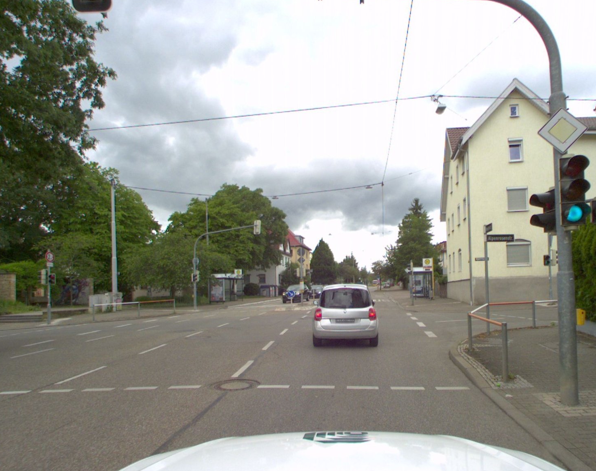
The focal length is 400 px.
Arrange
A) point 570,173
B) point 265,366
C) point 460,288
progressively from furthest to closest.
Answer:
point 460,288 → point 265,366 → point 570,173

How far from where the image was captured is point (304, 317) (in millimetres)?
19009

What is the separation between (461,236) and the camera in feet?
85.5

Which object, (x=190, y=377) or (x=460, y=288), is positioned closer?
(x=190, y=377)

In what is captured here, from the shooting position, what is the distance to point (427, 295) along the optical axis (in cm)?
3327

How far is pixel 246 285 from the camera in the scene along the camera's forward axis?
63.3 meters

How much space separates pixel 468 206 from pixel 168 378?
71.1ft

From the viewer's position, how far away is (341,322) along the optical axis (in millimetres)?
9088

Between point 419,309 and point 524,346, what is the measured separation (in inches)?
605

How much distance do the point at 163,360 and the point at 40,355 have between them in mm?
4137

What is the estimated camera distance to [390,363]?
24.6 feet

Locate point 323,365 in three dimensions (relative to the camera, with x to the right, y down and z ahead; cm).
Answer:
(50, 249, 745)

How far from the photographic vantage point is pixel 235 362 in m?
7.98

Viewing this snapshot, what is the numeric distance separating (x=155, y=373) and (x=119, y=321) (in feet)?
63.1

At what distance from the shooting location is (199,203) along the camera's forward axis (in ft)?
169

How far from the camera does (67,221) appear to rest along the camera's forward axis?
4181 cm

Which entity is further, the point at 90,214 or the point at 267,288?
the point at 267,288

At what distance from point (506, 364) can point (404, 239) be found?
63366 millimetres

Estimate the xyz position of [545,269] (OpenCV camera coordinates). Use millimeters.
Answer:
(14239, 1941, 21543)

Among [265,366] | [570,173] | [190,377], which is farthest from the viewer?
[265,366]

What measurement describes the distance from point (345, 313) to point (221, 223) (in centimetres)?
3882

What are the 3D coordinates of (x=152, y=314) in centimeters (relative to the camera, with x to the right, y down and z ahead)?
(-1005, 560, 2822)

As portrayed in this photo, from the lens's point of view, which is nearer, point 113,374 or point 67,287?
point 113,374
